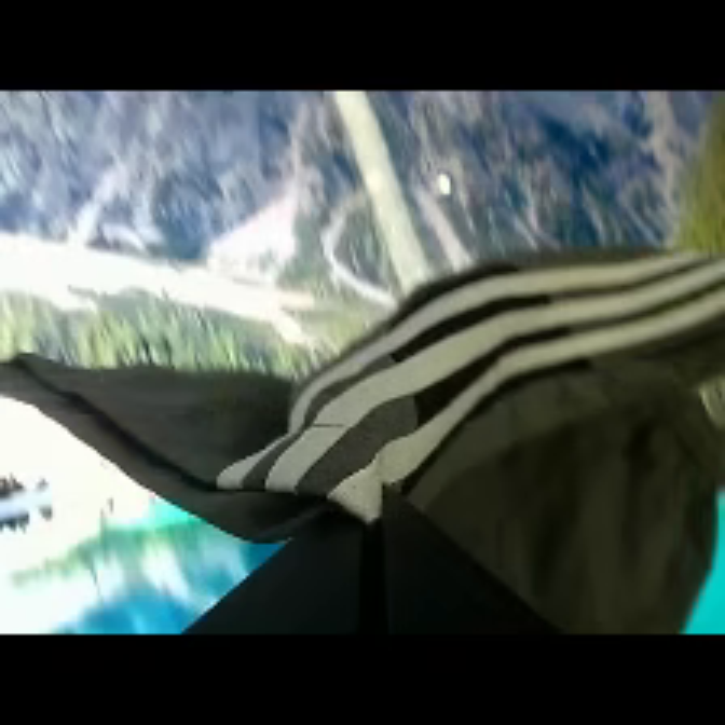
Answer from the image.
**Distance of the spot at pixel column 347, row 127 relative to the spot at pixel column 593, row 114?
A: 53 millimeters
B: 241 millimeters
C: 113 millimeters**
B: 241 millimeters

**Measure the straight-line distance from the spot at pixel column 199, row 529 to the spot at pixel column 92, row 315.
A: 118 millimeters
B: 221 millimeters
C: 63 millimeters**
A: 118 millimeters

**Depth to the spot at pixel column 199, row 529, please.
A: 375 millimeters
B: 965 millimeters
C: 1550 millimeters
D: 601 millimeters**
A: 375 millimeters

